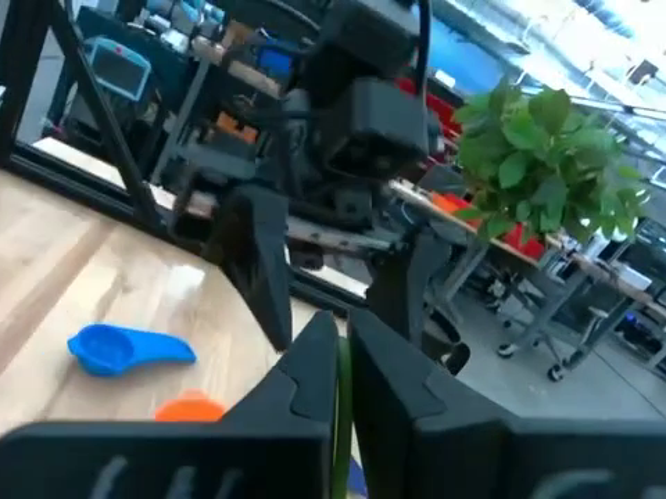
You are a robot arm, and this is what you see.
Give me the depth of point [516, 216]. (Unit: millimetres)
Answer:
500 mm
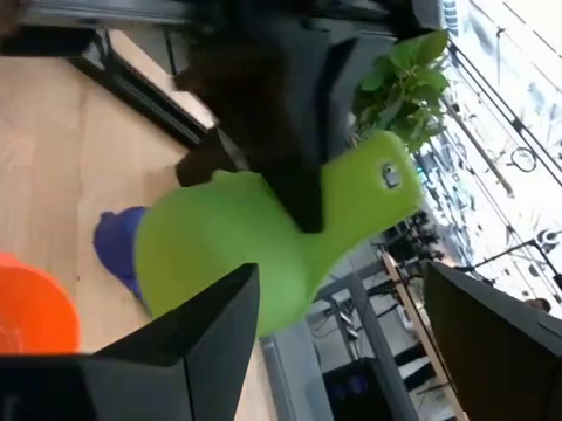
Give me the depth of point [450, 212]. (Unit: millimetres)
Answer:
4391 mm
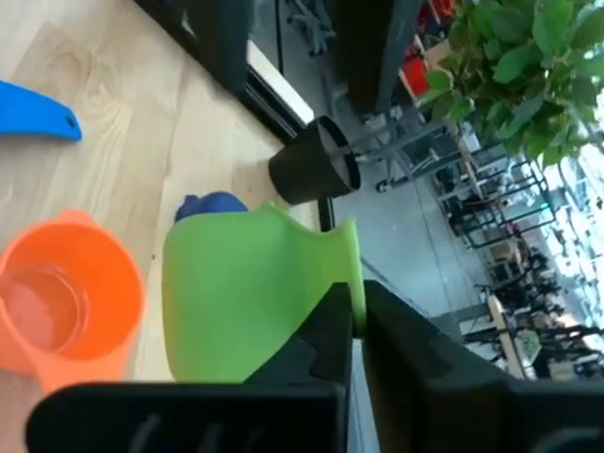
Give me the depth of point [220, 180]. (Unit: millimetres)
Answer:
464 mm
